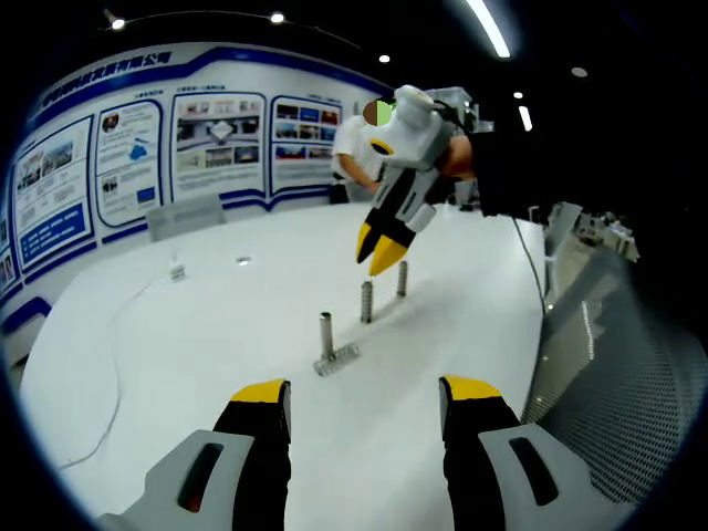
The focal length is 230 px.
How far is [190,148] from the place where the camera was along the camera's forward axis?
1.437 meters

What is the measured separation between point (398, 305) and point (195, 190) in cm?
213.6

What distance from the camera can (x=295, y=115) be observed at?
6.721 feet

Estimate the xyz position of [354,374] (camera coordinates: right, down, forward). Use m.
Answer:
(-0.006, 0.107, 0.228)

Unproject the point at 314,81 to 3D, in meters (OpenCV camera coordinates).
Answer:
(-0.518, -2.175, 1.989)

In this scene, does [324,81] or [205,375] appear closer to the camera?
[205,375]

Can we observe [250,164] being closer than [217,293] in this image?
No

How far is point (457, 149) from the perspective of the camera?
0.696 feet

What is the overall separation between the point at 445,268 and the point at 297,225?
593 millimetres

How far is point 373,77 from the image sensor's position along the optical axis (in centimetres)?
250.4

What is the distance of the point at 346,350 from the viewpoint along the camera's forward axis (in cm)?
26.2

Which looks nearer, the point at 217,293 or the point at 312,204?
the point at 217,293

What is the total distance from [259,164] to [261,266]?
2.004 metres

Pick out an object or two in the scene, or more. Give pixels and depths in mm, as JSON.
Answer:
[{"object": "outer spring", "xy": [401, 278], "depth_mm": 374}, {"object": "loose spring", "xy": [337, 358], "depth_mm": 247}, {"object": "bare pin", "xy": [326, 335], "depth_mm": 232}]

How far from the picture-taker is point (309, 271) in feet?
1.541

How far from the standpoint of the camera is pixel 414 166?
0.225m

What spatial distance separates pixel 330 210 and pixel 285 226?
0.382m

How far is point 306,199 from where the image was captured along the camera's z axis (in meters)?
2.563
